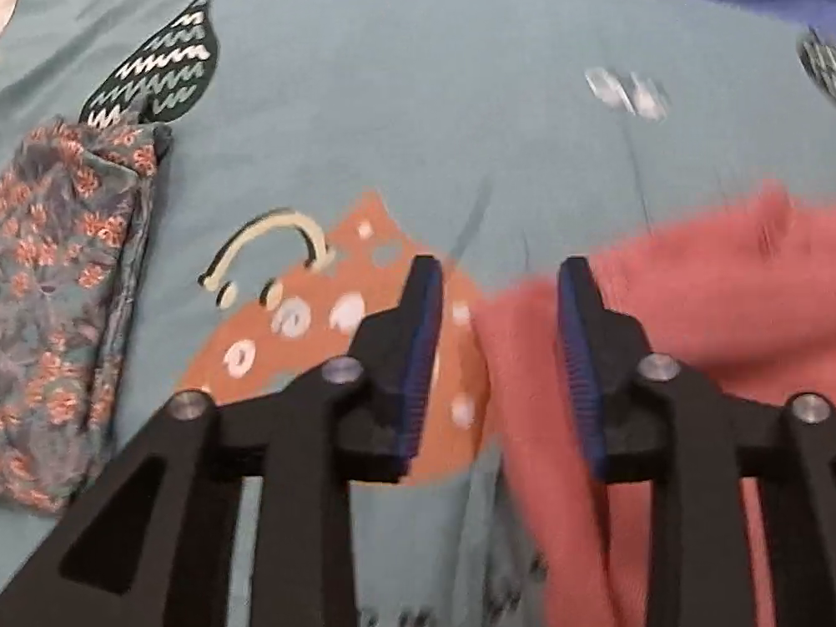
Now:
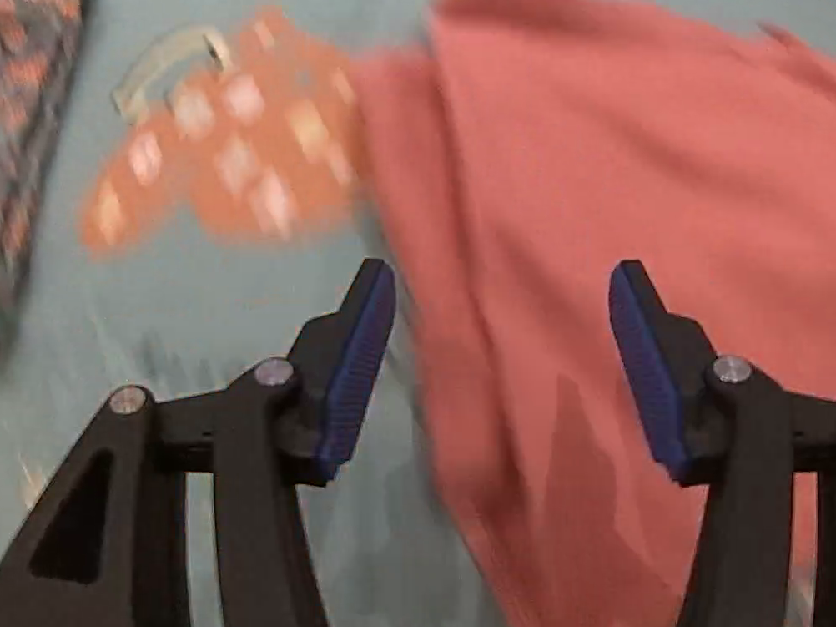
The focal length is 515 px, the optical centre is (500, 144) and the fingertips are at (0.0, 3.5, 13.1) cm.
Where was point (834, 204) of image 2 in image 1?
out of view
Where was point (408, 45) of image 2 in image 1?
[529, 267]
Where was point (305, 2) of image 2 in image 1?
[407, 188]
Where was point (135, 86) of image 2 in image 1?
[226, 275]
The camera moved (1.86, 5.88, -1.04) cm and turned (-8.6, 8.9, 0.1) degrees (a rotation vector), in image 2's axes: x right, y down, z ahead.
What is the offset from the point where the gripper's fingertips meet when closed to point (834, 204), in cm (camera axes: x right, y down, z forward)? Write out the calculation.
In image 1: out of view, so can't triangulate
Estimated depth ≈ 20.3 cm
Right of the camera ≈ 15.7 cm
Down from the camera ≈ 2.8 cm
From the fingertips = (right, down, depth) - fingertips = (15.7, 2.8, 20.3) - (0.0, 3.5, 13.1) = (15.7, -0.7, 7.2) cm
Between the fingers? no
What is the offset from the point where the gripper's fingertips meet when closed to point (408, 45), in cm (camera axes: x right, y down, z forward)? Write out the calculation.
In image 1: (529, 267)
Lens distortion: small
Without the rotation = (529, 267) rotated by (8.6, -8.9, -0.1) degrees = (449, 188)
Parallax in y = 188 - 45 = 143 px
Pixels from centre = 188 - 144 = 44 px
Depth = (focal length · move down - pixels from centre · move ahead) / parallax = (515 · 5.88 - 44 · (-1.04)) / 143 = (3028.2 - (-45.76)) / 143 = 3073.96 / 143 = 21.5 cm
Right of the camera = (x - centre x) · depth / focal length = (408 - 500) · 21.5 / 515 = -3.8 cm
Down from the camera = (y - centre y) · depth / focal length = (45 - 144) · 21.5 / 515 = -4.1 cm
From the fingertips = (right, down, depth) - fingertips = (-3.8, -4.1, 21.5) - (0.0, 3.5, 13.1) = (-3.8, -7.6, 8.4) cm
Between the fingers? no
